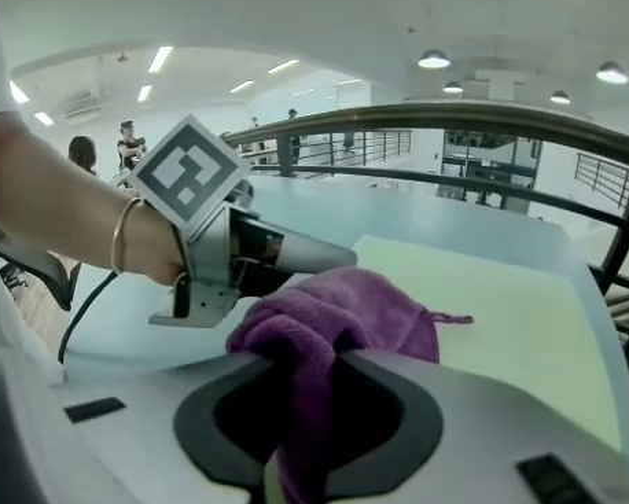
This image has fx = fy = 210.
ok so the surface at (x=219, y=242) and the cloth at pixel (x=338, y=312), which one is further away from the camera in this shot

the surface at (x=219, y=242)

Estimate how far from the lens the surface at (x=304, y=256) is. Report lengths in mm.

167 mm

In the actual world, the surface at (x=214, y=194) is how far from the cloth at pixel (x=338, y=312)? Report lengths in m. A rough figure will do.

0.11 m

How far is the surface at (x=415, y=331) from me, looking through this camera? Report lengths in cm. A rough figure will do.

13 cm

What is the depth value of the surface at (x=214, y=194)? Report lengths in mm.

125 mm

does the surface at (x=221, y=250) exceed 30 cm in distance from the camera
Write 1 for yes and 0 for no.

0

